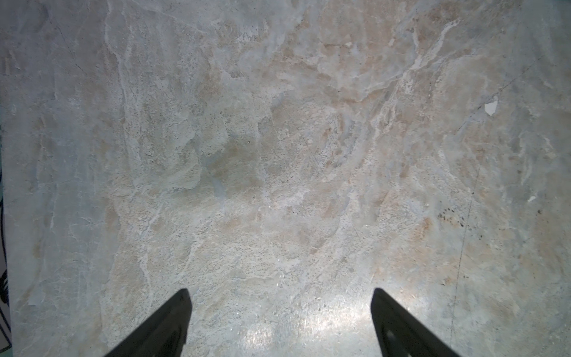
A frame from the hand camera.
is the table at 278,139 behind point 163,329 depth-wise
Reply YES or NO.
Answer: YES
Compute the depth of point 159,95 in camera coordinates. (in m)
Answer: Approx. 0.220 m
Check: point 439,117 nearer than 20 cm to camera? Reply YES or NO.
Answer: NO
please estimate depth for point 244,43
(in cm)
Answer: Approx. 23.2 cm
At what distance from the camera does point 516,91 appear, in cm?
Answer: Approx. 25.2 cm
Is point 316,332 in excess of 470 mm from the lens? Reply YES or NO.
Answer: NO
